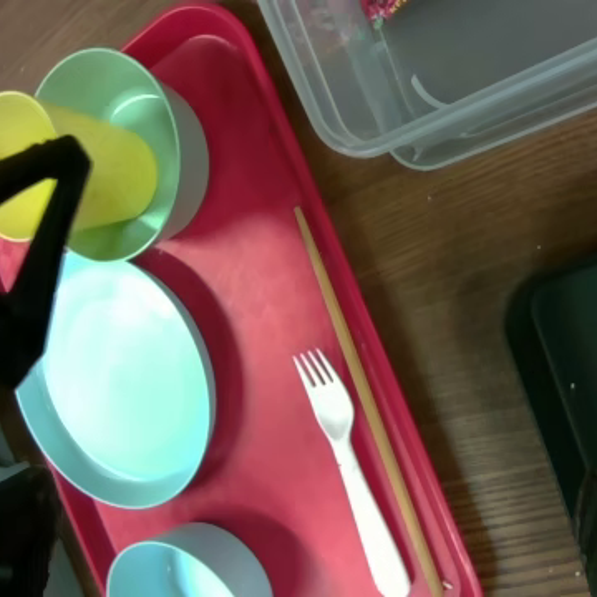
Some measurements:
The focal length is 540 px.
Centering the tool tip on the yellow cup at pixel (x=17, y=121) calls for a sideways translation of 0.16 m to the left.
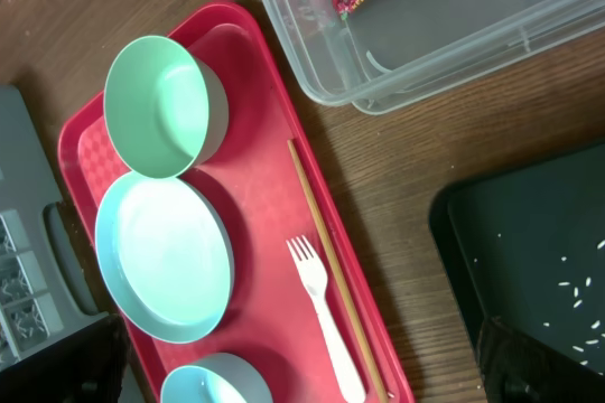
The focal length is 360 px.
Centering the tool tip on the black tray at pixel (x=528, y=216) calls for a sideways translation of 0.15 m to the right.
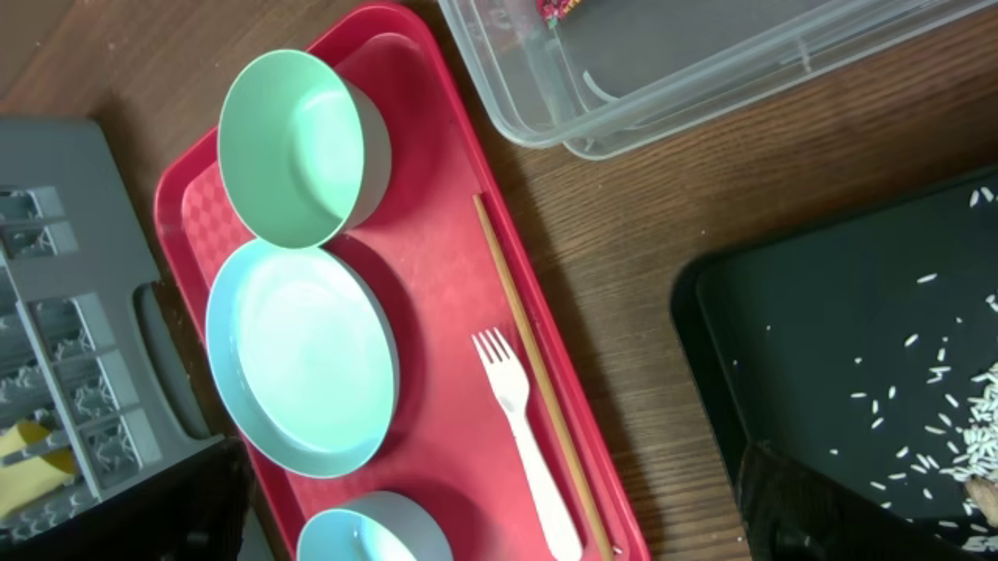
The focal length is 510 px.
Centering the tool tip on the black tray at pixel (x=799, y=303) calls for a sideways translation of 0.15 m to the right.
